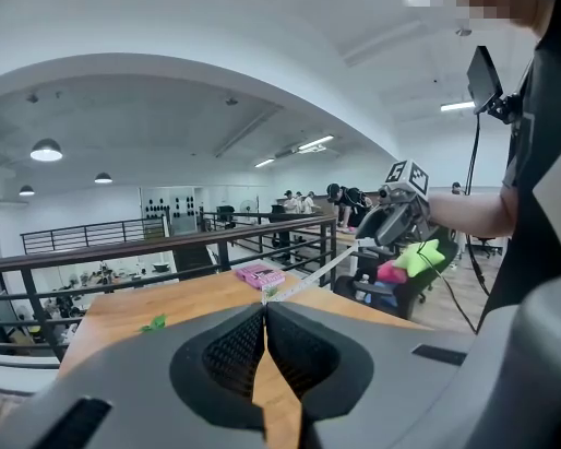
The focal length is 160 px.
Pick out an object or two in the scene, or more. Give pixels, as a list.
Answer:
- tape (317, 269)

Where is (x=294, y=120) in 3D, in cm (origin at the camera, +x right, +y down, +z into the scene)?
(42.2, -283.4, 410.8)

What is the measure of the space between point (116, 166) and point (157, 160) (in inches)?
56.69

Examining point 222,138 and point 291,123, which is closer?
point 291,123

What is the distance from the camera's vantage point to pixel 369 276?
1.12 m

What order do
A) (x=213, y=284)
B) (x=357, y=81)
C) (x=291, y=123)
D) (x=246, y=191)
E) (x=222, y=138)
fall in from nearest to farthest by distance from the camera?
(x=213, y=284) < (x=357, y=81) < (x=291, y=123) < (x=222, y=138) < (x=246, y=191)

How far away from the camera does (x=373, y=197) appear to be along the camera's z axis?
4991 millimetres

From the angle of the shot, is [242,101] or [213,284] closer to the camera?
[213,284]

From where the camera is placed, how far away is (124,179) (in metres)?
4.02

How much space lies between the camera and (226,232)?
104.6 cm

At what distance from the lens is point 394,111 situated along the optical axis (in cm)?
327.6

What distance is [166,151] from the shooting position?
15.215 ft

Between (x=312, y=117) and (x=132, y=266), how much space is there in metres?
7.98

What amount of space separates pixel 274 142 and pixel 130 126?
4.50 meters

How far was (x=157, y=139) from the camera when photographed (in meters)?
3.89

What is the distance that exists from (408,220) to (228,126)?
4.99 m

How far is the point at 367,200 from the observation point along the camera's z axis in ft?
7.81

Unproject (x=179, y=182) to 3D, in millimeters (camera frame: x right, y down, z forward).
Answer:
(-3569, -1497, 5146)
